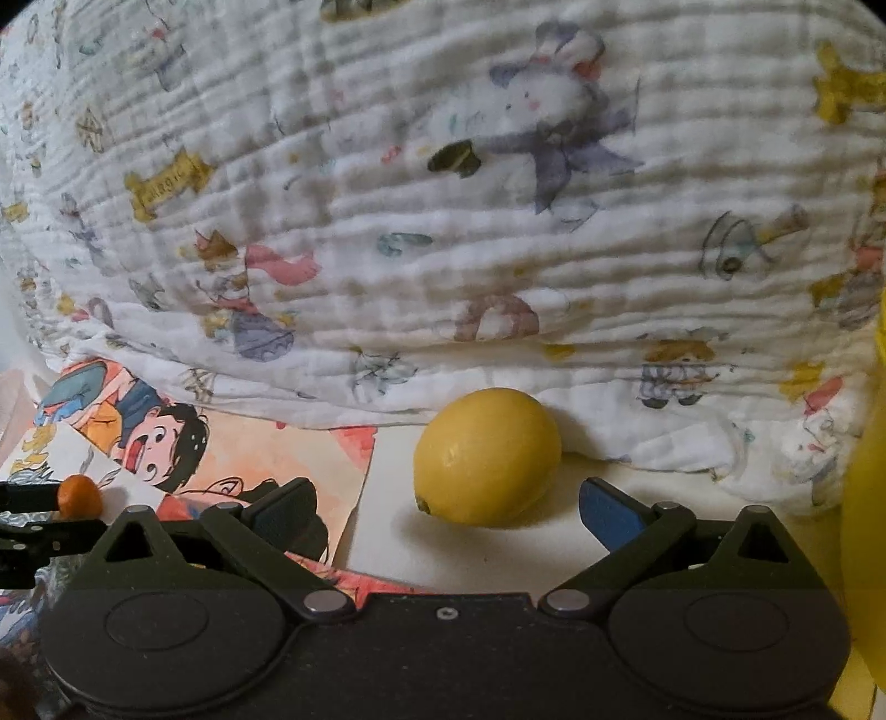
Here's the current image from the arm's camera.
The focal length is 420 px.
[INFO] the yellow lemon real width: 5.9 cm
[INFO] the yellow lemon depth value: 14.9 cm
